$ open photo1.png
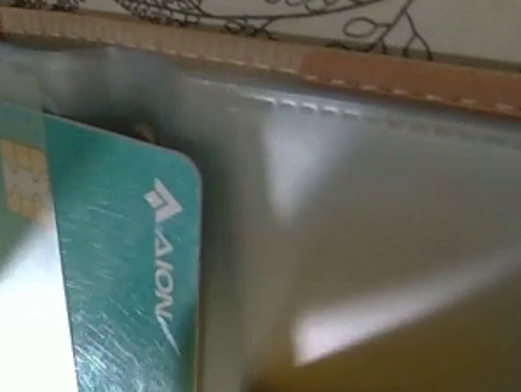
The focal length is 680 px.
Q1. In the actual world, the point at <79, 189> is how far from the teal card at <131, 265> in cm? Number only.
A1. 1.2

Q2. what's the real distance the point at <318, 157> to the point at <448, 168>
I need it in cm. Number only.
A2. 1.3

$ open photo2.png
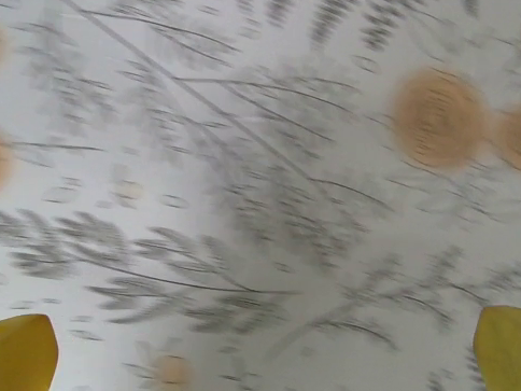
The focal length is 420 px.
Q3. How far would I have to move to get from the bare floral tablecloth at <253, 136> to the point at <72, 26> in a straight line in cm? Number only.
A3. 7.6

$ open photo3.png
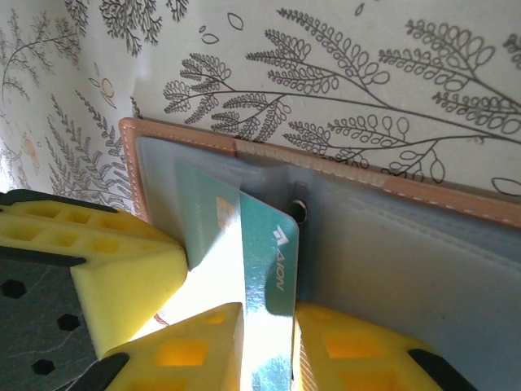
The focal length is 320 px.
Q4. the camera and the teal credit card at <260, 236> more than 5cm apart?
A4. Yes.

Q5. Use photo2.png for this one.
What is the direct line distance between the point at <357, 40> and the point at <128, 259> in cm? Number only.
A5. 12.0

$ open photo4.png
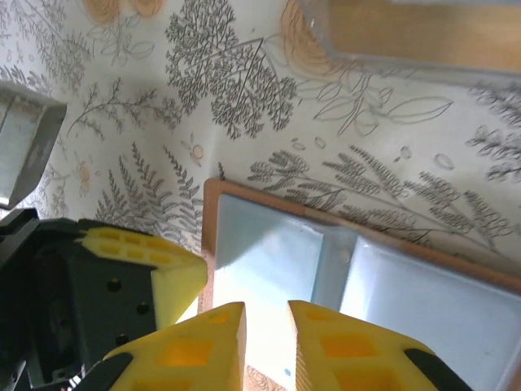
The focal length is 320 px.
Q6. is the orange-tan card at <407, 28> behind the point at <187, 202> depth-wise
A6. No.

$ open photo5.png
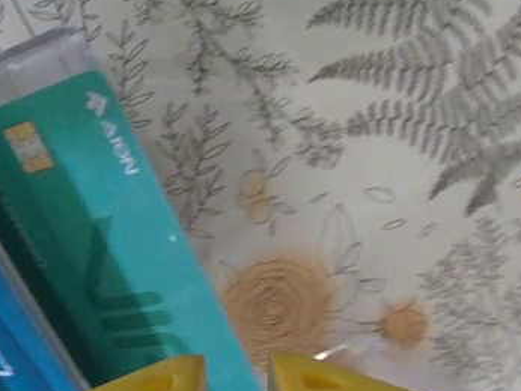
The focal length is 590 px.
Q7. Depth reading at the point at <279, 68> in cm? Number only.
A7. 19.2

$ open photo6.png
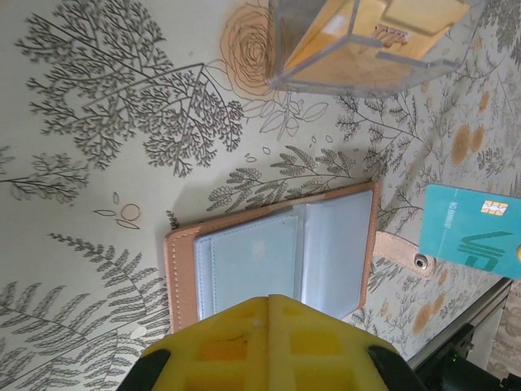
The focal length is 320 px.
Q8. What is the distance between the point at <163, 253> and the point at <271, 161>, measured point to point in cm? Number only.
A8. 7.1

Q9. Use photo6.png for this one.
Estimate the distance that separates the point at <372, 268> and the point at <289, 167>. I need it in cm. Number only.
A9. 14.2

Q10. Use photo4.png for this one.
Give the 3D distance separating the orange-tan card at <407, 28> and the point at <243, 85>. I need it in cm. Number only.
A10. 7.3

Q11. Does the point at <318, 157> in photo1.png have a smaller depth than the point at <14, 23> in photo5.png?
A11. Yes.

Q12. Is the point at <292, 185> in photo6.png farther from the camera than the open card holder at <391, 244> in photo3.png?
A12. Yes.

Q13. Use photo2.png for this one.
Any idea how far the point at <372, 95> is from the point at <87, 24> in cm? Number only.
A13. 11.0

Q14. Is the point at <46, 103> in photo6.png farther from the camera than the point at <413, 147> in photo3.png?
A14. Yes.

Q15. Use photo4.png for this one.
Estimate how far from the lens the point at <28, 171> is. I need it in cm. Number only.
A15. 12.5

